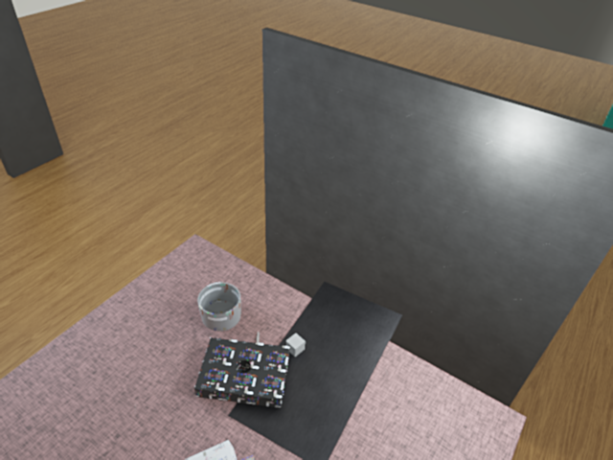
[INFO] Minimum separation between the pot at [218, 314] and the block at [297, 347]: 14.3 centimeters
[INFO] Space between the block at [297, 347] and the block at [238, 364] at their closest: 0.7 centimeters
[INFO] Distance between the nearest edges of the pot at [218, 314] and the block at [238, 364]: 4.3 centimeters
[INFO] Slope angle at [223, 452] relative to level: 11 degrees
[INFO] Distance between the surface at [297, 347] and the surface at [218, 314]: 20.2 centimeters
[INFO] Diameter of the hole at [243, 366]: 3.4 centimeters
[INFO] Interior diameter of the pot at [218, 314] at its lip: 9.8 centimeters
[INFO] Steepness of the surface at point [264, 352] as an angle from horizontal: 0 degrees
